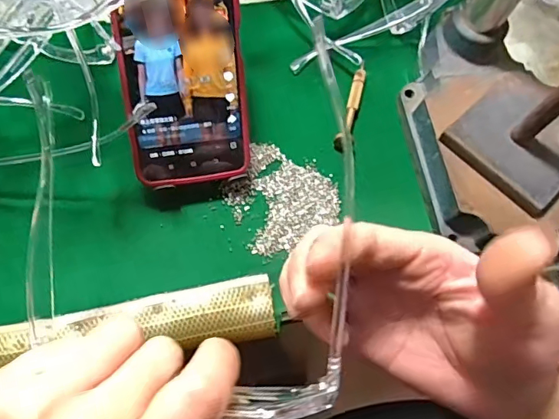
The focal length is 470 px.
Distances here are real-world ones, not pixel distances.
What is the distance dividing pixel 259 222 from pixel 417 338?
0.144m

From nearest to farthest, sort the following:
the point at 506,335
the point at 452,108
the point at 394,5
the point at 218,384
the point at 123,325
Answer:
the point at 218,384 < the point at 123,325 < the point at 506,335 < the point at 452,108 < the point at 394,5

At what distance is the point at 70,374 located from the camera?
16.2 cm

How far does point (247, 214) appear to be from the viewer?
34.5 cm

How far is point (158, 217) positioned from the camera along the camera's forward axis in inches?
13.11

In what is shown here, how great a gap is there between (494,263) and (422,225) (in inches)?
7.02

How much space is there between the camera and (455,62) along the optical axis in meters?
0.395

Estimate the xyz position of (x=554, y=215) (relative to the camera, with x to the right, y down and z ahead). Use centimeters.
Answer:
(18.1, 0.5, 34.3)

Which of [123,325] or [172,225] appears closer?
[123,325]

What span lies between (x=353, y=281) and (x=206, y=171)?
14.3cm

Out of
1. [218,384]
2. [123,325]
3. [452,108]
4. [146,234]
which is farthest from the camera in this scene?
[452,108]

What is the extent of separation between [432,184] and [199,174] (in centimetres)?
17.0

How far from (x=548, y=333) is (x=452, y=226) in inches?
6.06

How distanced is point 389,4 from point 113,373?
1.252ft

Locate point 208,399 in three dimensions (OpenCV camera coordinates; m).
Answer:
(-0.024, 0.063, 0.151)

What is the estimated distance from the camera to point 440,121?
0.359 m

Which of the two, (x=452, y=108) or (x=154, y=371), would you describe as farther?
(x=452, y=108)

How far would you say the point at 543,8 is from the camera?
473 mm

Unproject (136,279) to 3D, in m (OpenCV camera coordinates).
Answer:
(-0.099, 0.049, 0.314)

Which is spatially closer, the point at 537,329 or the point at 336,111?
the point at 537,329

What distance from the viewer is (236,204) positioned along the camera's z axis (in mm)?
347

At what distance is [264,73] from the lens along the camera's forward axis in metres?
0.403

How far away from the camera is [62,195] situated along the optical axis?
1.055ft
